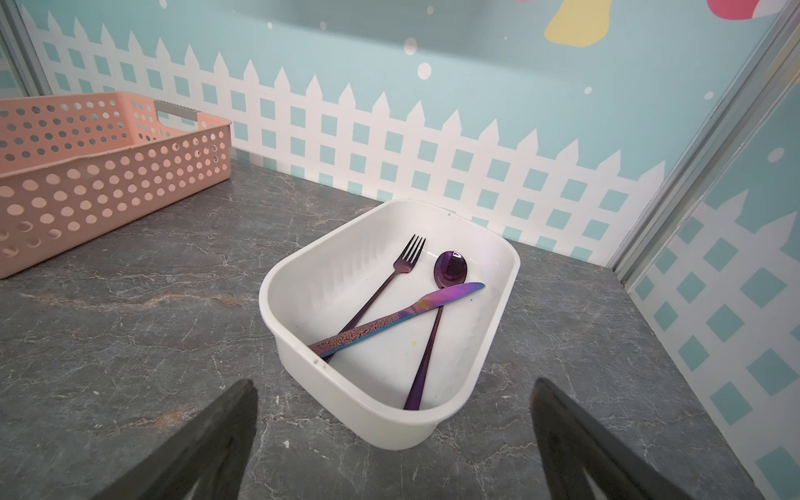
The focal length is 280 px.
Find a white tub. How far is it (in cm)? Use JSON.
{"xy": [323, 282], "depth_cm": 27.5}
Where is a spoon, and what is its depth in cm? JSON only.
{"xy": [451, 264], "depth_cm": 33.6}
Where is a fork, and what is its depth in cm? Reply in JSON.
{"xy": [409, 256], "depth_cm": 36.3}
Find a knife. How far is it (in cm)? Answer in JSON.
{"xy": [440, 297], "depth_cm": 30.6}
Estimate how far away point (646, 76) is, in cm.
36.5
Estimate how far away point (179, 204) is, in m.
0.38
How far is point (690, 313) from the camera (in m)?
0.36
